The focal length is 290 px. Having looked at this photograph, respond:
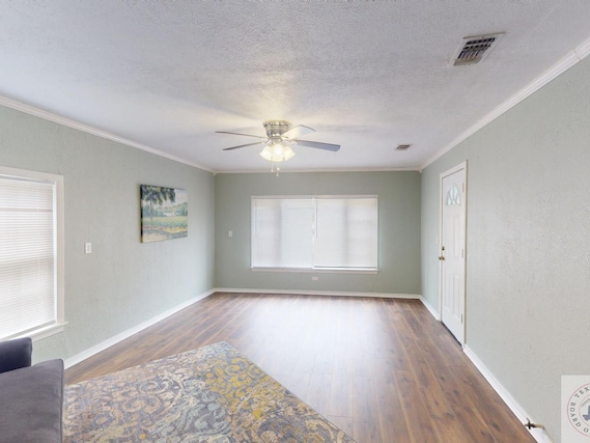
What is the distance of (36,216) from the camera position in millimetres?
2821

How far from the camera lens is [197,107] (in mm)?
2590

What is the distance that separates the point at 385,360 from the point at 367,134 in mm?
2506

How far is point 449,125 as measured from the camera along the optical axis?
299cm

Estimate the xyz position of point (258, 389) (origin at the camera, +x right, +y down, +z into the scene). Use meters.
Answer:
(-0.31, 1.49, 2.62)

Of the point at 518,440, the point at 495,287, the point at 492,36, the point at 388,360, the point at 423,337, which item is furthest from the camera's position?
the point at 423,337

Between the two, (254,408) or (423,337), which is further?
(423,337)

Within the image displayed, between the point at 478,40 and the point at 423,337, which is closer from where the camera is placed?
the point at 478,40

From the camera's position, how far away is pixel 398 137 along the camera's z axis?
11.4ft

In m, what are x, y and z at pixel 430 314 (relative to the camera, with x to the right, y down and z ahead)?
(2.15, 1.47, 4.57)

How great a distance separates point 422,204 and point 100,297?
16.9ft

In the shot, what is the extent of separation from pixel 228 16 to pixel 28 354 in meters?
2.53

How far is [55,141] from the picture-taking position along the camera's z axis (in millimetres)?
2940

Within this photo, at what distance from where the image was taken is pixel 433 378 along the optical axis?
2751mm

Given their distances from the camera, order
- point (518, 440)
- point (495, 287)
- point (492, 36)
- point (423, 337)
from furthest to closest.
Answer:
point (423, 337)
point (495, 287)
point (518, 440)
point (492, 36)

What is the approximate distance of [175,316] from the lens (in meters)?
4.61

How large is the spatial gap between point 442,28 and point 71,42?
198cm

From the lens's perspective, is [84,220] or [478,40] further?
[84,220]

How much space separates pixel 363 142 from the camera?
3.73m

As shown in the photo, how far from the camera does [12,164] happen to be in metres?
2.58

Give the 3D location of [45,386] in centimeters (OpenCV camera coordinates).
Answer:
(-148, 98, 181)

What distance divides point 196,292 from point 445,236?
14.2 feet

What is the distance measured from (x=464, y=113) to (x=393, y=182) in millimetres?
2984
